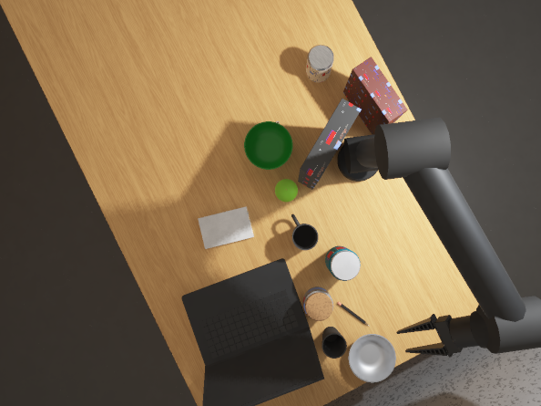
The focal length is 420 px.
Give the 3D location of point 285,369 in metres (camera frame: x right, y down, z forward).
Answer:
(0.040, 0.435, 1.092)

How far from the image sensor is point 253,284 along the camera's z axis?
48.03 inches

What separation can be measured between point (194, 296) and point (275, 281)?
0.24m

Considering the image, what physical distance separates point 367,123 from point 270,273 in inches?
20.62

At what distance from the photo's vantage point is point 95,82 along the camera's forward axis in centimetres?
128.0

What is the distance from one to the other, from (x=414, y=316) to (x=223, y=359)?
571 millimetres

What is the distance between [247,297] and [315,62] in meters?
0.69

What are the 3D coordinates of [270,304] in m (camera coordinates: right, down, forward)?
(0.002, 0.293, 1.214)

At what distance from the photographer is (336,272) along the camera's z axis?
107.2 cm

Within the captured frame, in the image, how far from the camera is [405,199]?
1218 mm

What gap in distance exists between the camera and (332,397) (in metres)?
1.21

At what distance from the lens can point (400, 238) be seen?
1215mm

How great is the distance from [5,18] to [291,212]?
1714 millimetres

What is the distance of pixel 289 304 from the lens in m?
1.21

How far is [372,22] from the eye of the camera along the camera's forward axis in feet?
6.21

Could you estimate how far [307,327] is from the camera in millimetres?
1205

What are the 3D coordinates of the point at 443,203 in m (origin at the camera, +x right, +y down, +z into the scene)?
(0.294, 0.002, 0.690)
